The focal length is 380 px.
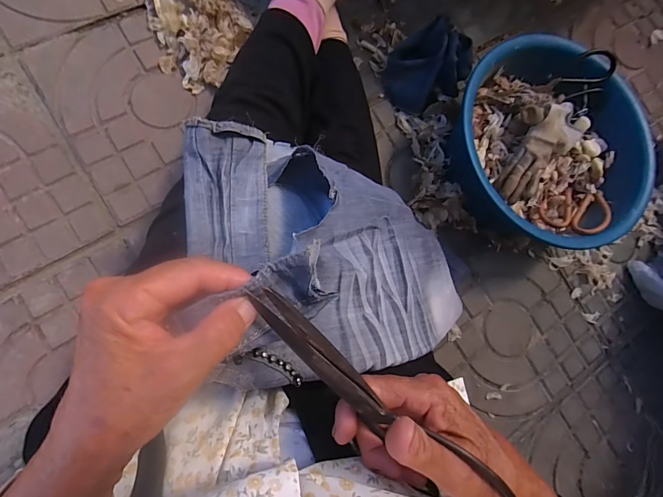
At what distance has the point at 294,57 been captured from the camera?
0.479 metres

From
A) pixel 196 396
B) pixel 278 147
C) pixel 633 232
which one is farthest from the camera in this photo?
pixel 633 232

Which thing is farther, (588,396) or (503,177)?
(588,396)

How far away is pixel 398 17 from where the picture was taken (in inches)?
27.68

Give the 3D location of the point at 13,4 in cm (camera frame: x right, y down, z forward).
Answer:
(-48.6, -37.1, 56.6)

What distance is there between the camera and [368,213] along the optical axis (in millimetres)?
353

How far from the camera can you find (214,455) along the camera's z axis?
254mm

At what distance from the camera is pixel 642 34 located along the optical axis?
81.9 cm

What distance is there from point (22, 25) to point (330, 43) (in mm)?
473

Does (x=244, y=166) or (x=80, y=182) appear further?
(x=80, y=182)

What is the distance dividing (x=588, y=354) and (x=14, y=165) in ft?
3.165

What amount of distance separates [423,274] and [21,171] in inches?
22.80

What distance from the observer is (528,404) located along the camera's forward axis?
628 millimetres

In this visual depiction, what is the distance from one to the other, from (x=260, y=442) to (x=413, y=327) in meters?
0.172

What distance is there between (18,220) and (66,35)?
29.8cm

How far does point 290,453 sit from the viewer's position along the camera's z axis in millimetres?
264

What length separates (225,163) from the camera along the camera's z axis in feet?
1.208

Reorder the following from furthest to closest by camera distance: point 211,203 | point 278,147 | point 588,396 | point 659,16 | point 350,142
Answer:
1. point 659,16
2. point 588,396
3. point 350,142
4. point 278,147
5. point 211,203

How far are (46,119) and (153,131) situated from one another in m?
0.150

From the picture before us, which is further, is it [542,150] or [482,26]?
[482,26]

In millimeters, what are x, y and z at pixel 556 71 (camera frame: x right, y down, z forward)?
(366, -288, 623)

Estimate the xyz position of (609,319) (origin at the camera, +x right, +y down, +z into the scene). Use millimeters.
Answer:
(498, 129, 684)

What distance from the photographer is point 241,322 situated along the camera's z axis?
19.6 cm
